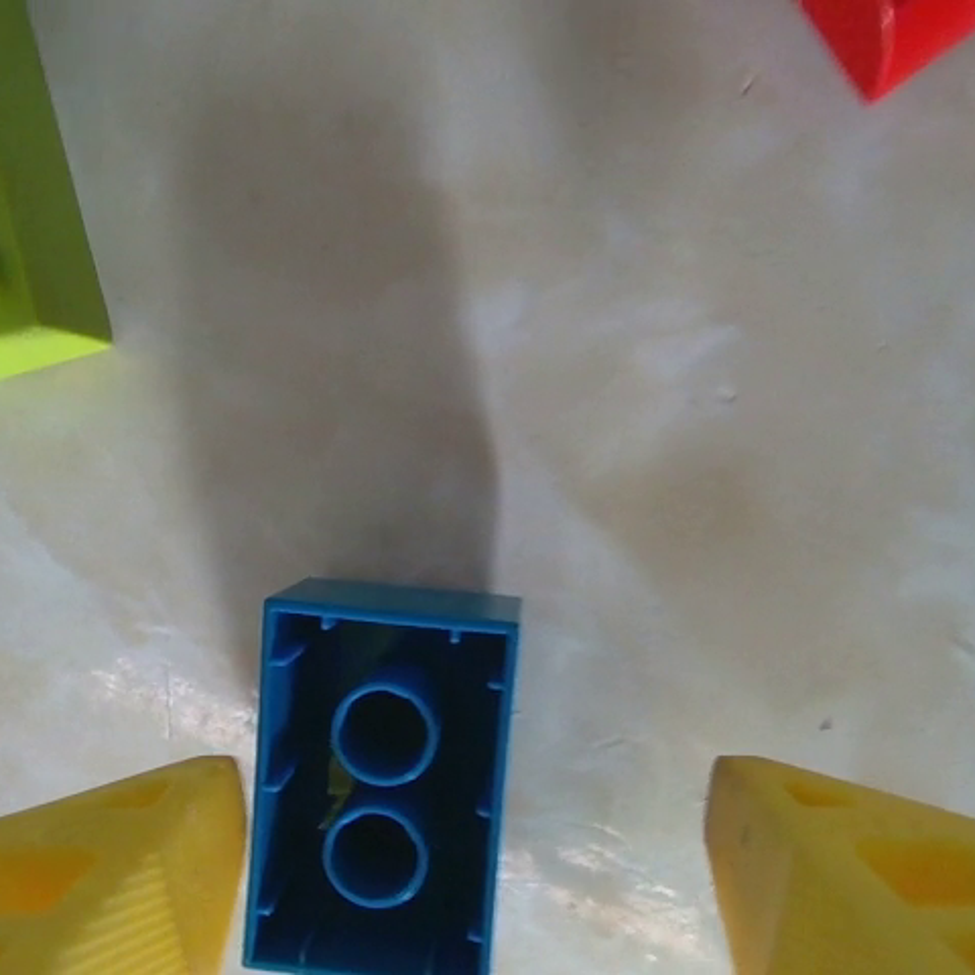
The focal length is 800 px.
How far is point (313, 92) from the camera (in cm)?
11.8
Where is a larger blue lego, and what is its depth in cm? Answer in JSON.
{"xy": [384, 679], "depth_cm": 10.0}
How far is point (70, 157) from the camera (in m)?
0.122
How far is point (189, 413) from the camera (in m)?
0.122
